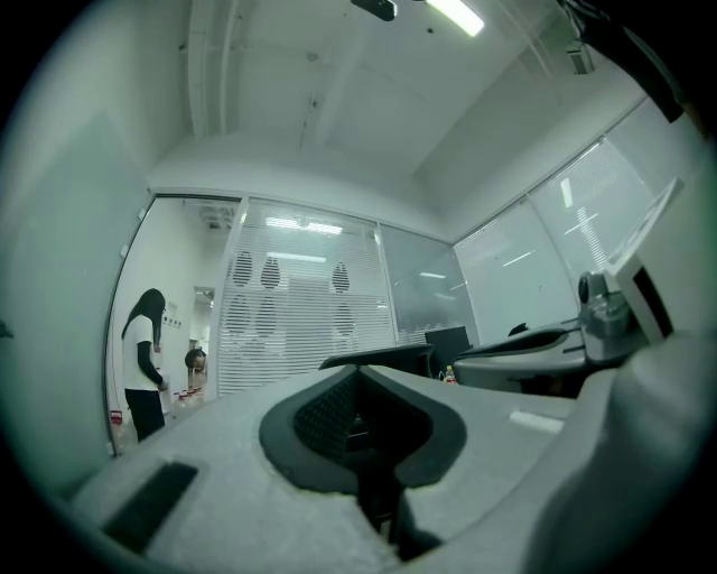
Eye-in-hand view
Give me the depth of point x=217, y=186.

I'd say 103.1 centimetres.

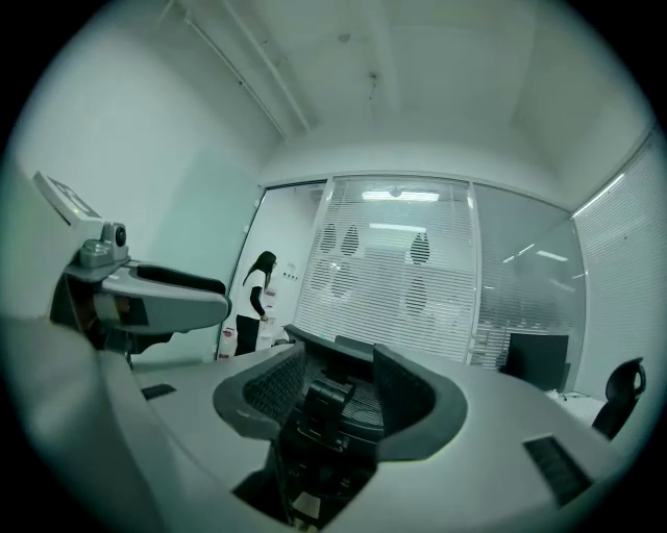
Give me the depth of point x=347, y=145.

I'd say 142.2 centimetres.

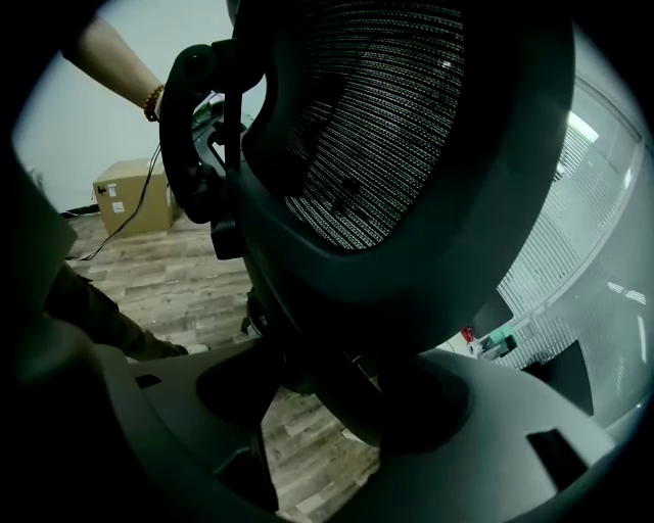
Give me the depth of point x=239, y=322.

I'd say 87.8 centimetres.

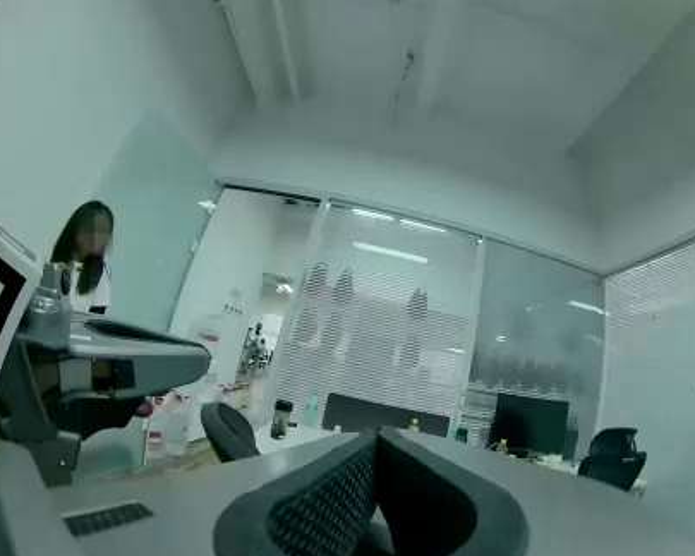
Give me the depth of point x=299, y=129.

I'd say 213.8 centimetres.

